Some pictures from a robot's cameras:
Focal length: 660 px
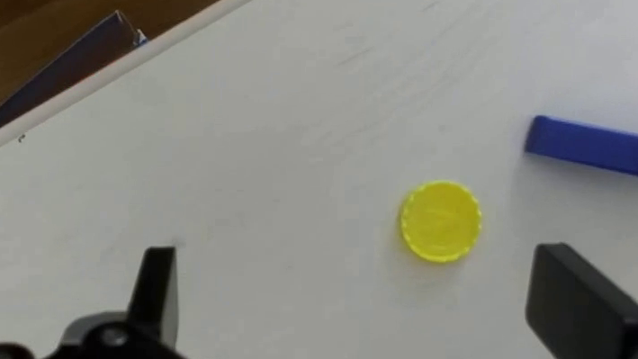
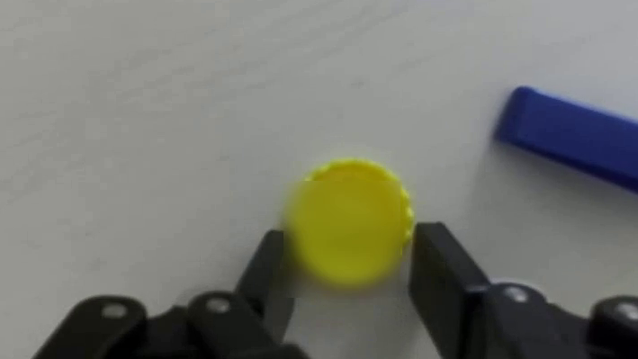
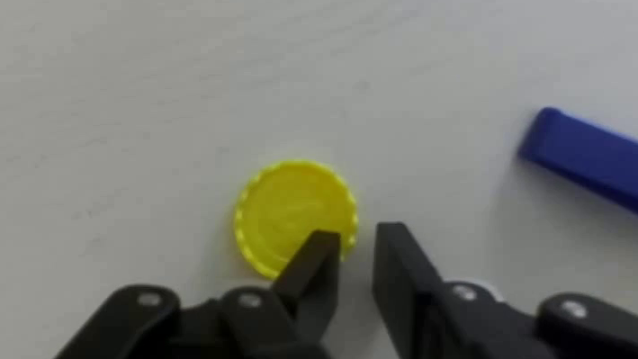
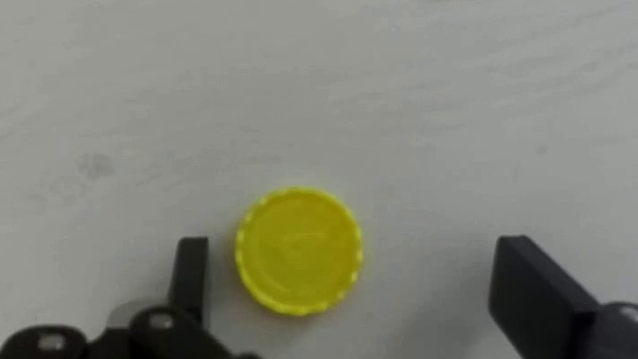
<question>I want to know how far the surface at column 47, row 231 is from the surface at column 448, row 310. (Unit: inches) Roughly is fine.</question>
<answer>4 inches</answer>
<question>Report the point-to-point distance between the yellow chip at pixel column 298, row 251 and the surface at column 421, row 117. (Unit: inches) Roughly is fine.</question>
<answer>2 inches</answer>
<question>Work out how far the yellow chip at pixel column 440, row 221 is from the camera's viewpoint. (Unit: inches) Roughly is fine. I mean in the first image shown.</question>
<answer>10 inches</answer>
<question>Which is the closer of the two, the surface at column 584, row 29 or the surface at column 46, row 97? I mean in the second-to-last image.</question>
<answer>the surface at column 46, row 97</answer>
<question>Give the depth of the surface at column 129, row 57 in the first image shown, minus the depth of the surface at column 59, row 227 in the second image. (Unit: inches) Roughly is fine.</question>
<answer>4 inches</answer>
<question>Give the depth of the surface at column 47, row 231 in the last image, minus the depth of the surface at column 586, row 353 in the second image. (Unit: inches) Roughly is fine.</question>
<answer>2 inches</answer>
